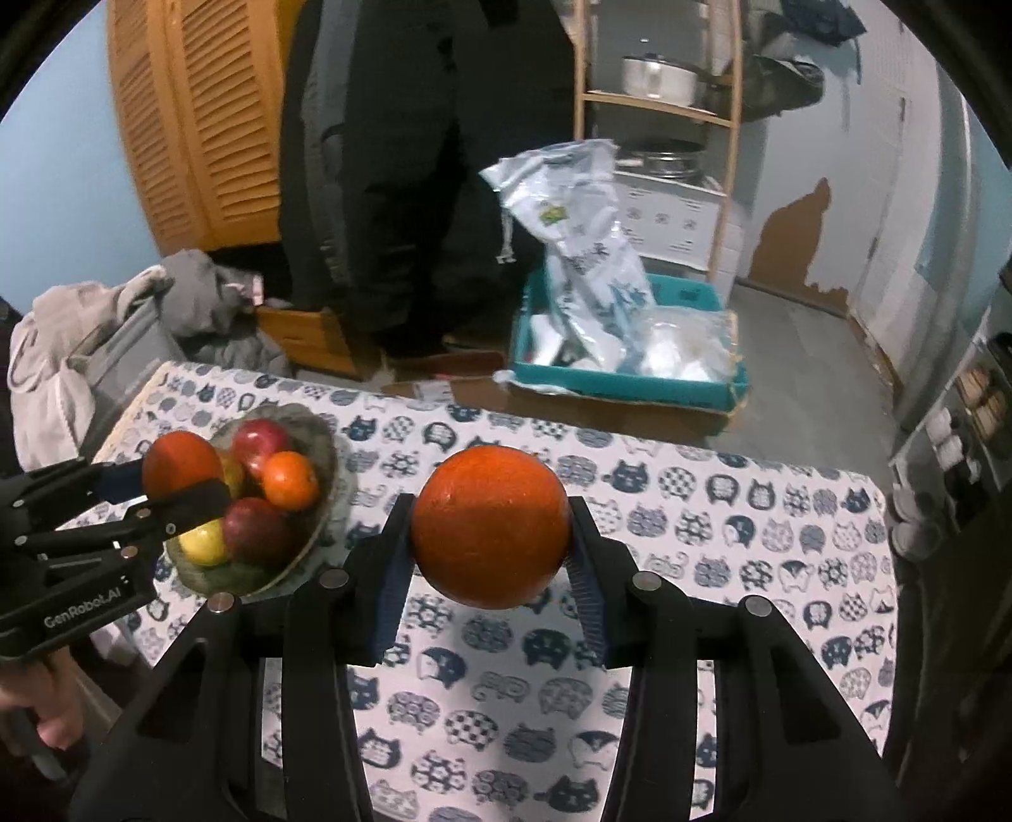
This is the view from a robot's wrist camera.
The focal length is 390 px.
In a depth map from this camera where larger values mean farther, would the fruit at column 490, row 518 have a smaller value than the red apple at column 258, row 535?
yes
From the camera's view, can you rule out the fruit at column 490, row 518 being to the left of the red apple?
yes
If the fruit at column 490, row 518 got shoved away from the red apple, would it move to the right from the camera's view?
yes
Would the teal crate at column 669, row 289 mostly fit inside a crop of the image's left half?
no
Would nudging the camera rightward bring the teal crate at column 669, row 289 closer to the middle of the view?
yes
